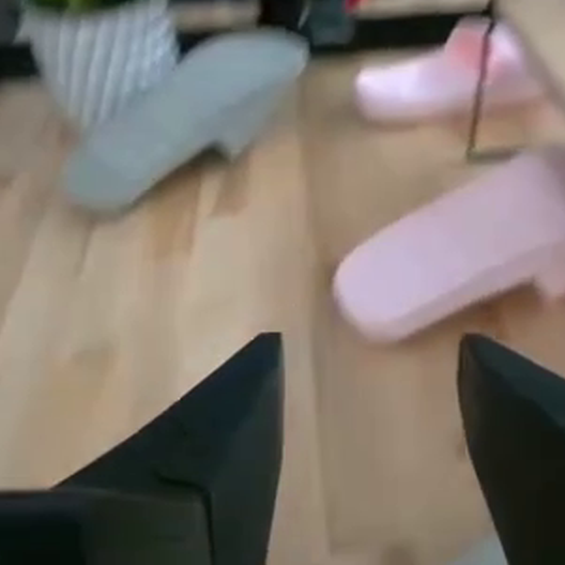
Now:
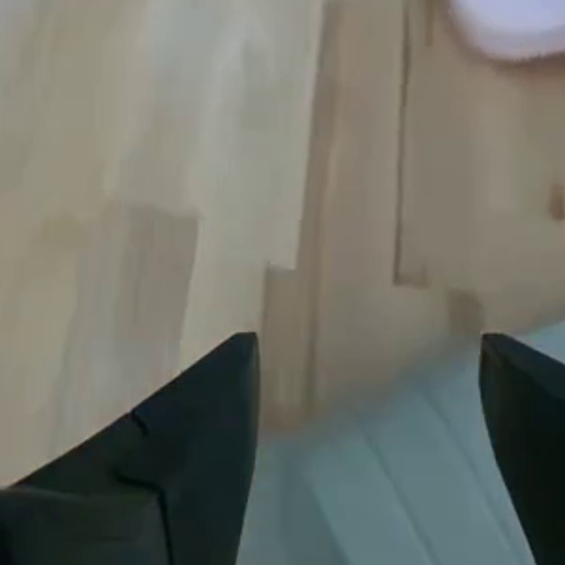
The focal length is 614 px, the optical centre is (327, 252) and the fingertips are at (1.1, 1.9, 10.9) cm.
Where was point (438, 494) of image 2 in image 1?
out of view
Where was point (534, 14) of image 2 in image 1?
[396, 302]
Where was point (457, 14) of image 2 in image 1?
[346, 317]
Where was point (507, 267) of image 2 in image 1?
[428, 511]
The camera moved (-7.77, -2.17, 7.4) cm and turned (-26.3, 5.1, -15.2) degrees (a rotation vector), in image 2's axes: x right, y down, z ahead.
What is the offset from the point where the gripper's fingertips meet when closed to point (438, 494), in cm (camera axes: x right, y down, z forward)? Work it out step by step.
Same point in image 1: out of view, so can't triangulate
Estimated depth ~ 22.1 cm
Right of the camera = (x - centre x) * depth / focal length = (438 - 327) * 22.1 / 614 = 4.0 cm
Down from the camera = (y - centre y) * depth / focal length = (494 - 252) * 22.1 / 614 = 8.7 cm
Offset = (right, down, depth) - fingertips = (4.0, 8.7, 22.1) - (1.1, 1.9, 10.9) = (2.9, 6.8, 11.2) cm
Between the fingers? no
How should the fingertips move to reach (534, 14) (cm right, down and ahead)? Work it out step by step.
Same point in image 1: (396, 302)
Lens distortion: small
Corrected for the turn = (396, 302) rotated by (26.3, -5.1, 15.2) degrees = (366, 23)
Disparity in x = 366 - 534 = -168 px
Pixels from centre = 366 - 327 = 39 px
Depth = (focal length * move right - pixels from centre * move ahead) / disparity = (614 * (-7.77) - 39 * 7.4) / (-168) = (-4770.78 - 288.6) / (-168) = -5059.38 / (-168) = 30.1 cm
Right of the camera = (x - centre x) * depth / focal length = (534 - 327) * 30.1 / 614 = 10.1 cm
Down from the camera = (y - centre y) * depth / focal length = (14 - 252) * 30.1 / 614 = -11.7 cm
Offset = (right, down, depth) - fingertips = (10.1, -11.7, 30.1) - (1.1, 1.9, 10.9) = (9.0, -13.6, 19.2) cm
Between the fingers? no
